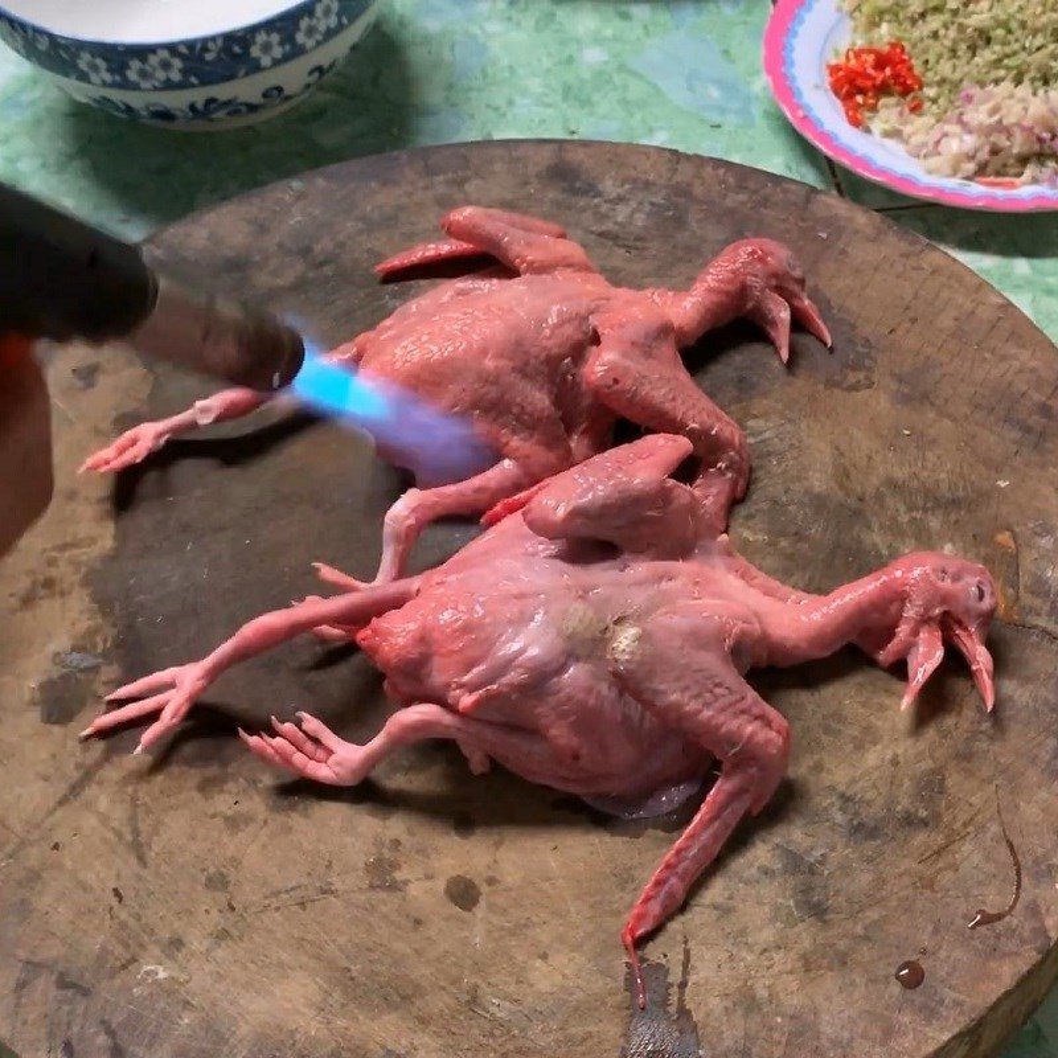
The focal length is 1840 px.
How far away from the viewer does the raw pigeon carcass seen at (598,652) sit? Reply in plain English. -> The distance from the camera to the raw pigeon carcass seen at (598,652) is 21.9 inches.
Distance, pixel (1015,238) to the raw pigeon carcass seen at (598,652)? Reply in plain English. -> The straight-line distance between pixel (1015,238) and the raw pigeon carcass seen at (598,652) is 13.0 inches.
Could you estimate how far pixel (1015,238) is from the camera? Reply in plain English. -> Pixel (1015,238) lies at roughly 30.7 inches from the camera.
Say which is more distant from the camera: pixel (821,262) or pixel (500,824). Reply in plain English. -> Comparing how far pixel (821,262) and pixel (500,824) are from the camera, the farther is pixel (821,262).
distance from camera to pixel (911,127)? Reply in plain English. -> The depth at pixel (911,127) is 30.9 inches.
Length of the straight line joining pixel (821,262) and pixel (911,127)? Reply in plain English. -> In the real scene, pixel (821,262) and pixel (911,127) are separated by 5.4 inches, point to point.
